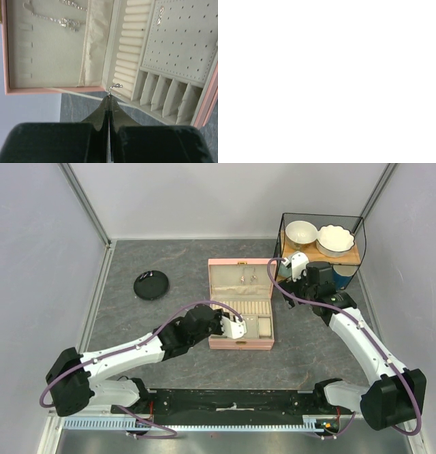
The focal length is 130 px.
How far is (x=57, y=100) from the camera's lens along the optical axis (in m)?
0.661

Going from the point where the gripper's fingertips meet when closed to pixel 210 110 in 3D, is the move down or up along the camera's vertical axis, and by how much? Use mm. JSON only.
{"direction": "down", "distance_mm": 22}

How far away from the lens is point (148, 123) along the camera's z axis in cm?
30.4

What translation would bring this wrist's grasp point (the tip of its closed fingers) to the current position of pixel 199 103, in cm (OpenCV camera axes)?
(10.5, 0.7, 0.5)

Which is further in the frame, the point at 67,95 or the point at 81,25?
the point at 67,95

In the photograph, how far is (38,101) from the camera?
60.3 cm

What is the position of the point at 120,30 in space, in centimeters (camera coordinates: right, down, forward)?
(1.7, -9.8, 25.4)

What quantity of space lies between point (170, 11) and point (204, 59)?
8.1 centimetres

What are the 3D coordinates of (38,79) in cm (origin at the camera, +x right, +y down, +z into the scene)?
(-12.2, -0.4, 22.5)

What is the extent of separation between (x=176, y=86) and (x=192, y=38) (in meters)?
0.065

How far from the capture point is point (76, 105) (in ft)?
1.777

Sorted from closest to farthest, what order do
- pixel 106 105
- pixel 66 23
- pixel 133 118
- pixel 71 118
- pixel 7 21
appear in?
1. pixel 106 105
2. pixel 7 21
3. pixel 66 23
4. pixel 133 118
5. pixel 71 118

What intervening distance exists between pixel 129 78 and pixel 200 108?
4.88 inches

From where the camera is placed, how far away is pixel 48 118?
65.8 cm

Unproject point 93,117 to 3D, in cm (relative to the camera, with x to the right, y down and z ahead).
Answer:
(-1.1, 2.3, 8.8)

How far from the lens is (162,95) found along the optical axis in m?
0.209

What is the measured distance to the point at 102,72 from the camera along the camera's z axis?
0.278 m

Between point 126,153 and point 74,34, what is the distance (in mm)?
238

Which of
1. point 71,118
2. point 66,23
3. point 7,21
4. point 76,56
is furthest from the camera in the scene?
point 71,118

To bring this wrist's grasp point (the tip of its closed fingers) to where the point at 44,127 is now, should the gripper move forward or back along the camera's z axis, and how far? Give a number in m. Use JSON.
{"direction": "back", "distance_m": 0.116}

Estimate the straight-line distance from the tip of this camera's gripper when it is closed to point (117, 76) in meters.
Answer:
0.128

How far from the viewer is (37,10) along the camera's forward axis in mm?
196

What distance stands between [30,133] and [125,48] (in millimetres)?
237

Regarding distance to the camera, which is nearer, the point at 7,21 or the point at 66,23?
the point at 7,21

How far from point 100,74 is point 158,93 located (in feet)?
0.407

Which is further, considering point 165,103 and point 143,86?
point 143,86

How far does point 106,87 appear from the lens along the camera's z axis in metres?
0.280
